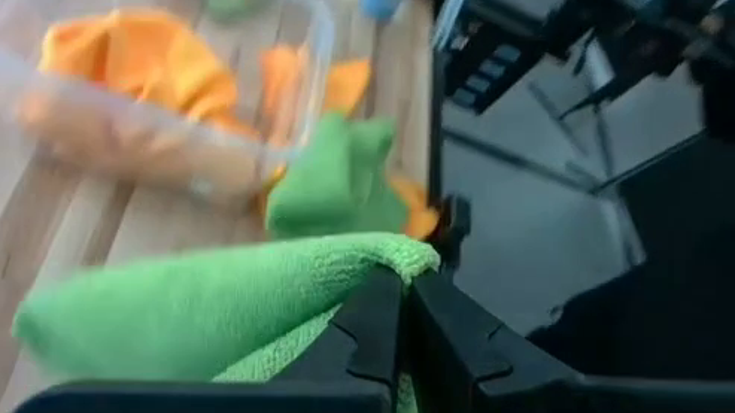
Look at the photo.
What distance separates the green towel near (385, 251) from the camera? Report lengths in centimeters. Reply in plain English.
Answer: From the viewpoint of this photo, the green towel near (385, 251) is 10.3 centimeters away.
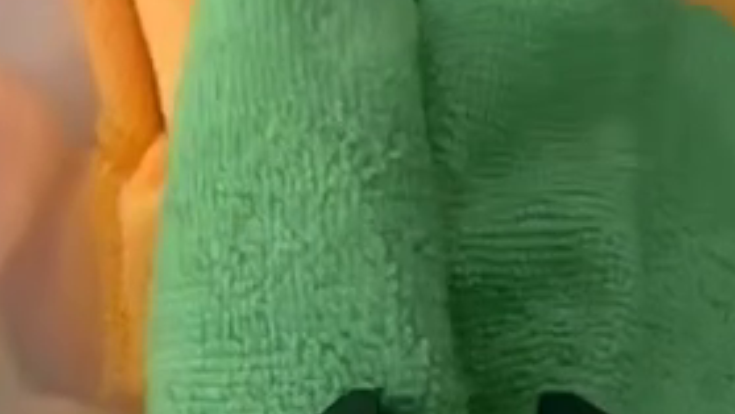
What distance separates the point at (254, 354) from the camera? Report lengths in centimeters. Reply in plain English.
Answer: From the viewpoint of this photo, the point at (254, 354) is 11.3 centimeters away.
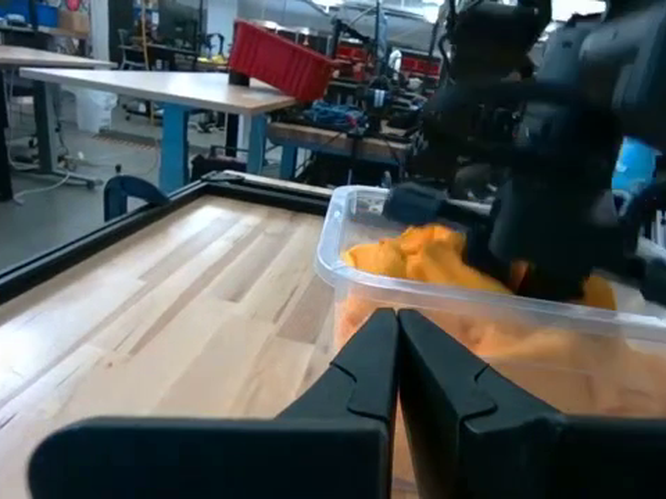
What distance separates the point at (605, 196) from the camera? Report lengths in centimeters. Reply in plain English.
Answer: From the viewpoint of this photo, the point at (605, 196) is 21.2 centimeters away.
